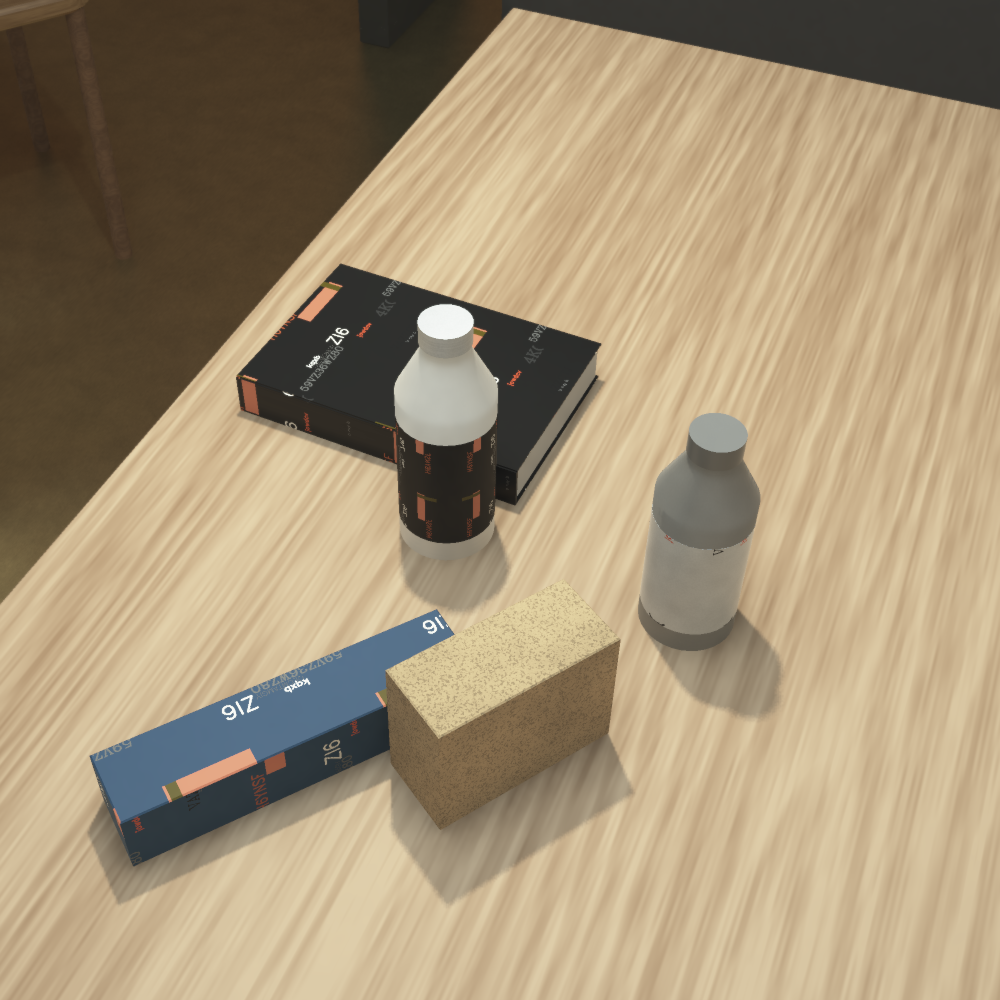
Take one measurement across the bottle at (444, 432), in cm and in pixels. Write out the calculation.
Actual size: about 5.6 cm
Edge pixels: (396, 432), (496, 432)
Apparent size = 496 - 396 = 100 px
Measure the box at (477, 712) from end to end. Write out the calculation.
Actual size: about 13.5 cm
Edge pixels: (391, 762), (614, 634)
Apparent size = sqrt((614 - 391)^2 + (762 - 634)^2) = 257 px
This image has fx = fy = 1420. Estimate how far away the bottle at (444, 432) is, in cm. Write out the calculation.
Distance = focal length * actual size / apparent size = 1420 * 5.6 / 100 = 79.5 cm
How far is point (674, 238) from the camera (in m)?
1.09
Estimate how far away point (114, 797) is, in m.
0.68
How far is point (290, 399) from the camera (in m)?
0.91
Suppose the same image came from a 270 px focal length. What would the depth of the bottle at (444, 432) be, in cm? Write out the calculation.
Distance = focal length * actual size / apparent size = 270 * 5.6 / 100 = 15.1 cm
